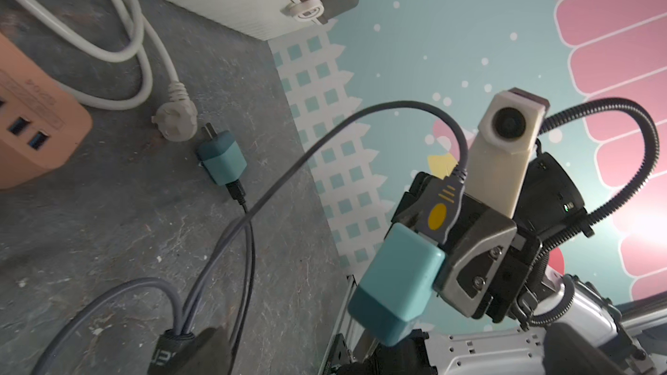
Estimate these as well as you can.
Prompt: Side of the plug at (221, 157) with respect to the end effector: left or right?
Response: Left, as far as I can tell.

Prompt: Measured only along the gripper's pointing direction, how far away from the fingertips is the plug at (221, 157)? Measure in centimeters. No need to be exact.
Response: Around 24 centimeters to go.

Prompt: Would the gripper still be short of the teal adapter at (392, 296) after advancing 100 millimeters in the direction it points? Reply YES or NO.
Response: NO

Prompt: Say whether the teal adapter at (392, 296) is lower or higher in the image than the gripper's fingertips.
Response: The teal adapter at (392, 296) is higher in the image.

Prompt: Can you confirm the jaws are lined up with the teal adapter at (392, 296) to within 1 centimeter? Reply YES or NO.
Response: NO

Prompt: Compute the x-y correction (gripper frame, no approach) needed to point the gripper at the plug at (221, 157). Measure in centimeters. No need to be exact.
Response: It's 17 centimeters to the left and 6 centimeters down in the gripper's frame.

